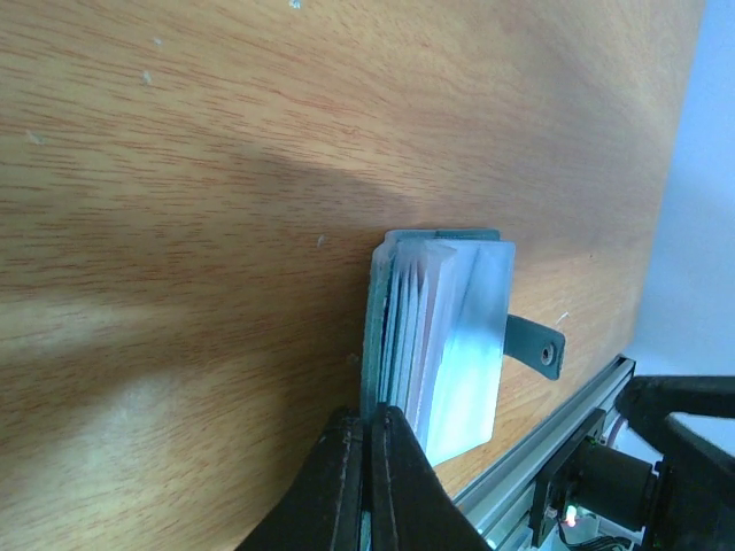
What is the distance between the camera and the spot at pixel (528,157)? 23.4 centimeters
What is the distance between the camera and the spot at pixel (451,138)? 17.4 centimeters
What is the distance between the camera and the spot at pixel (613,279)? 45.9 centimeters
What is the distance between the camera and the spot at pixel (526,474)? 33.8 centimeters
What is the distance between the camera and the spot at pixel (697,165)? 59.9 centimeters
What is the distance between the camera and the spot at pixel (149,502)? 10.5 centimeters
